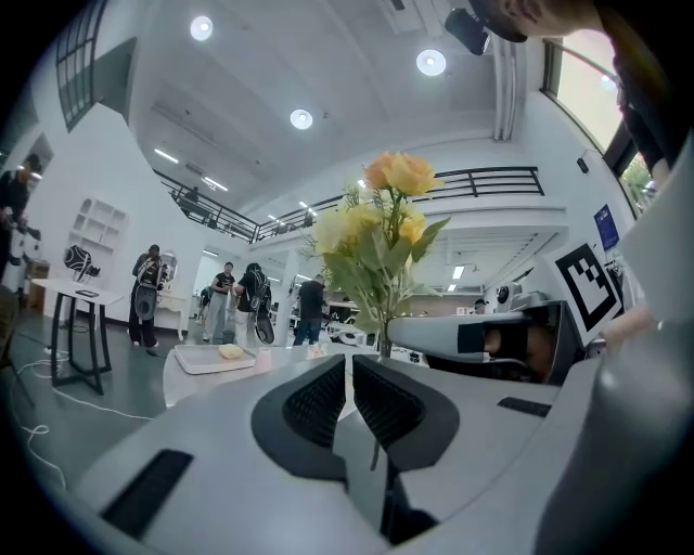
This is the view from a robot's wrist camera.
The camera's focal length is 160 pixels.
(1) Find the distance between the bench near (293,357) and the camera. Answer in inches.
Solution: 30.3 in
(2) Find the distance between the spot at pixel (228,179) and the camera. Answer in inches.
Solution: 170.3 in
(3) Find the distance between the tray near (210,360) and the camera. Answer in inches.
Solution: 17.7 in
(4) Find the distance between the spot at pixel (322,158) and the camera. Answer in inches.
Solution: 148.3 in
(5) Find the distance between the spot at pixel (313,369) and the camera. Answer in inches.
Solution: 3.3 in
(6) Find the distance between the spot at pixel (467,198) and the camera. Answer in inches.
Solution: 78.0 in
